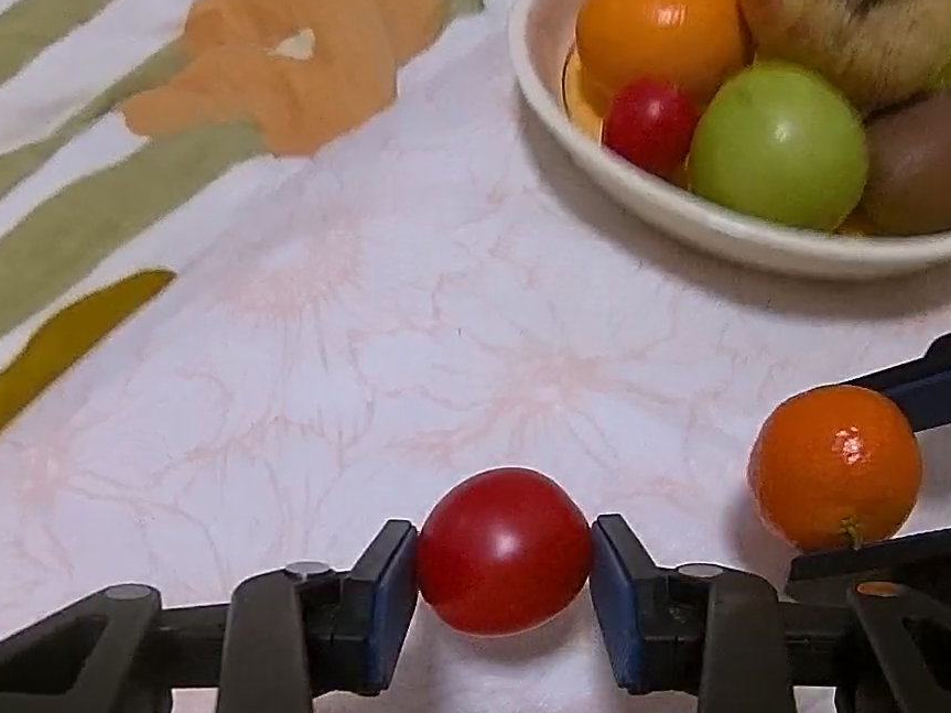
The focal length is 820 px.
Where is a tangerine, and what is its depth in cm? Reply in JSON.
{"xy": [834, 466], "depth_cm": 14.9}
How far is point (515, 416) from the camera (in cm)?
21.8
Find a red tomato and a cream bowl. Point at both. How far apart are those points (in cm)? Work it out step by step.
Red tomato: pixel (506, 550), depth ~ 13.9 cm
Cream bowl: pixel (754, 239), depth ~ 21.0 cm
Gap in the image plane ~ 9.1 cm
Depth gap = 21.0 - 13.9 = 7.1 cm
Distance = sqrt(gap in the image plane**2 + depth gap**2) = sqrt(9.1**2 + 7.1**2) = 11.5 cm
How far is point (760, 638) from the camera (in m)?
0.087
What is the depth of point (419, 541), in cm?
14.7
